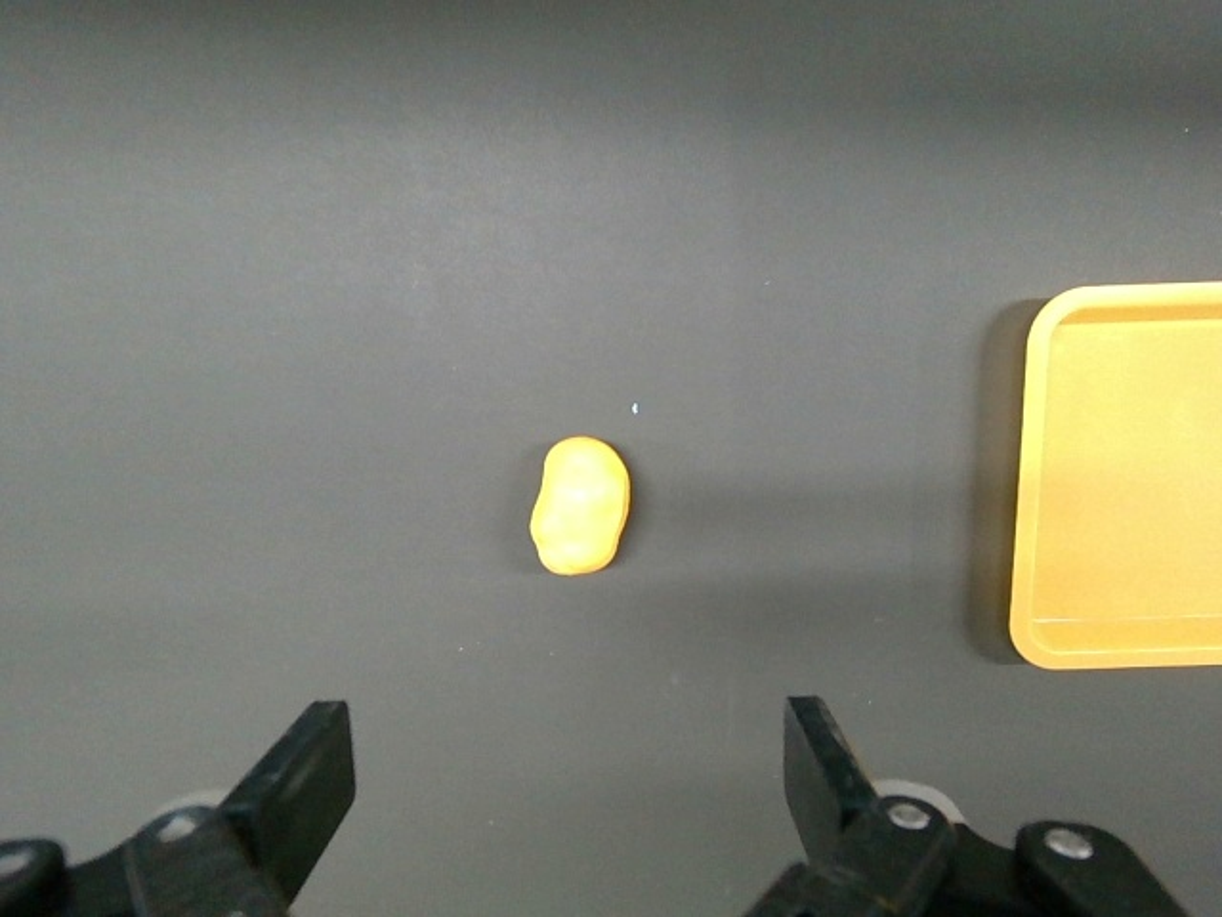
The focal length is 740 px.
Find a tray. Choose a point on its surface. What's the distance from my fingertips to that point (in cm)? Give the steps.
Where the fingertips would meet: pixel (570, 746), depth ≈ 16.4 cm
Tray: pixel (1117, 524), depth ≈ 52.2 cm
Forward = object depth - fingertip depth = 52.2 - 16.4 = 35.8 cm
Right of the fingertips ≈ 36.7 cm
Down from the fingertips ≈ -2.1 cm
Distance = √(forward² + right² + down²) = √(35.8² + 36.7² + (-2.1)²) = 51.3 cm
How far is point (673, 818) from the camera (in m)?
0.575
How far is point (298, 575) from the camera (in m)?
0.540
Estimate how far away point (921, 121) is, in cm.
47.8
